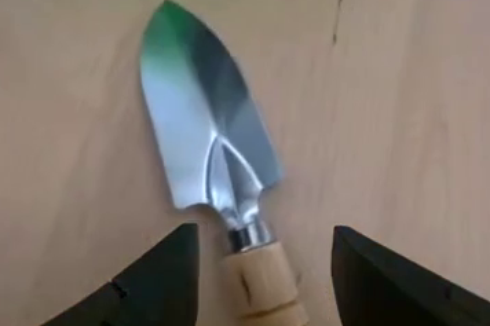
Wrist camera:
<question>Please indicate whether the robot's gripper is to the left or right of the silver-bladed trowel in the image.
a: left
b: right</question>
<answer>b</answer>
<question>with the silver-bladed trowel as reference, is the wooden tool handle up or down in the image
a: up
b: down</question>
<answer>b</answer>
